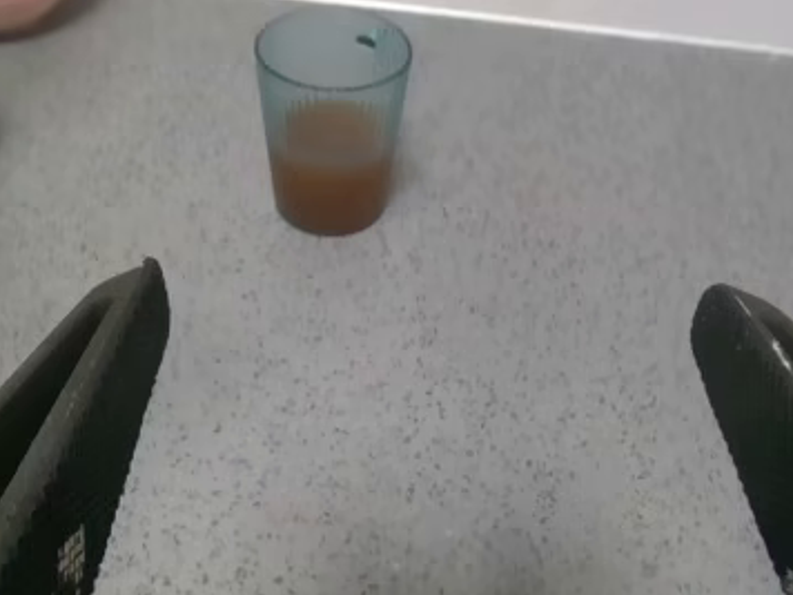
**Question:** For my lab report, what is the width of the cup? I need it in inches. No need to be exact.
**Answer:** 3 inches

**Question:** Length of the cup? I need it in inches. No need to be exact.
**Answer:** 5 inches

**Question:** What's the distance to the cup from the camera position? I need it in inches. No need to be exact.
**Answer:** 17 inches

